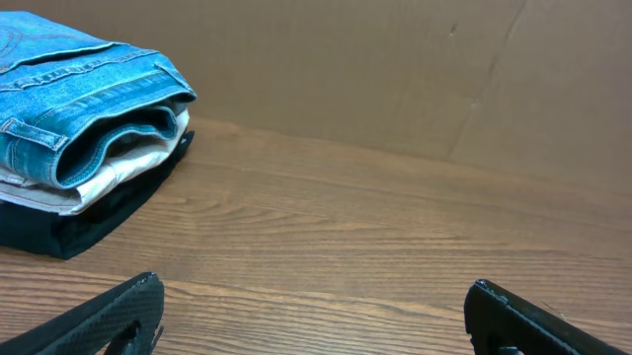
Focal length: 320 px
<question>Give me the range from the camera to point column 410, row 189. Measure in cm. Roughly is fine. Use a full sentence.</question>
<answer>From where the picture was taken, point column 410, row 189 is about 53 cm away.</answer>
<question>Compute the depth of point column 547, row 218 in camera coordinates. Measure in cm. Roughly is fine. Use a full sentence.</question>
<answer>Point column 547, row 218 appears at a camera distance of 55 cm.</answer>
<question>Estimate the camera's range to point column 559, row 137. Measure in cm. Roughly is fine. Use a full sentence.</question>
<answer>The camera is separated from point column 559, row 137 by 66 cm.</answer>
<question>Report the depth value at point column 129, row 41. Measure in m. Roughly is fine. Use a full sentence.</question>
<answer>From the lens, point column 129, row 41 is about 0.51 m away.</answer>
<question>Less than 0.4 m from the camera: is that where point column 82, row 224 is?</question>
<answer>Yes</answer>
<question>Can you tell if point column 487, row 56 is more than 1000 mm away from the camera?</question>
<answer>No</answer>
